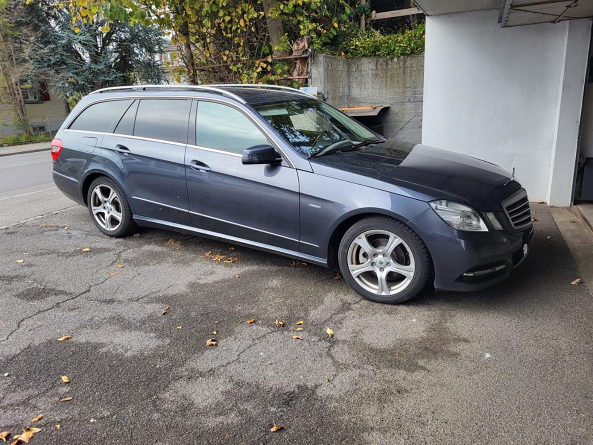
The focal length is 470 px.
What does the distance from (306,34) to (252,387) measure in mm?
9411

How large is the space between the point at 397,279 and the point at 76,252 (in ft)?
11.8

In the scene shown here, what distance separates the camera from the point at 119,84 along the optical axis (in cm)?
2242

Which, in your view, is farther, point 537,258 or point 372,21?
point 372,21

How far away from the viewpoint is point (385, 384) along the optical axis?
2824mm

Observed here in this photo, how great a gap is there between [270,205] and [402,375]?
6.27 ft

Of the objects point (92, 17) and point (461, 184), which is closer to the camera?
point (461, 184)

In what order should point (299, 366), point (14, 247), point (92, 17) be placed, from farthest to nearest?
point (92, 17) > point (14, 247) > point (299, 366)

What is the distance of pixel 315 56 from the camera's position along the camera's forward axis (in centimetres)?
1047

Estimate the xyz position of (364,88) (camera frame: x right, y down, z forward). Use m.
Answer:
(1.58, -3.09, 10.90)

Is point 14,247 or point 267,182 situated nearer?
point 267,182

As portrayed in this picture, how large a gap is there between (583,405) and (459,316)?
114 cm

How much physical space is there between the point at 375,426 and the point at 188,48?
10791 millimetres

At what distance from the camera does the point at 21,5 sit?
69.4ft

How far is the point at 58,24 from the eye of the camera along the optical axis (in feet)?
70.6

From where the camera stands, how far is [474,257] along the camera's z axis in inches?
137

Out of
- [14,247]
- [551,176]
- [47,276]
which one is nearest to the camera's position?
[47,276]

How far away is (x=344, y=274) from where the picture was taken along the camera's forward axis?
3.99m

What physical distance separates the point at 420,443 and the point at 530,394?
2.63 ft

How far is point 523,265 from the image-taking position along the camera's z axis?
455 cm

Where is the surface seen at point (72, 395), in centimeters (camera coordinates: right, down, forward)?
(-132, 102, 278)

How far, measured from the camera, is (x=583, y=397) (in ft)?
8.66

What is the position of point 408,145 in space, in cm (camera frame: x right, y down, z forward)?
(117, -81, 493)
